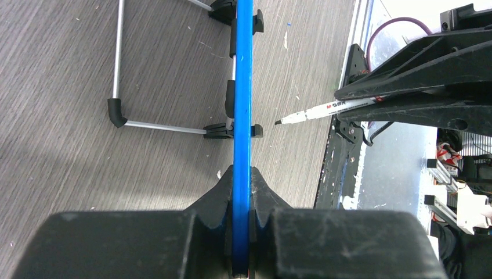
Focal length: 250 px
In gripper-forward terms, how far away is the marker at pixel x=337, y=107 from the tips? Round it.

Roughly 7 cm.

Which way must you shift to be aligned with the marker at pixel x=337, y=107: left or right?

Right.

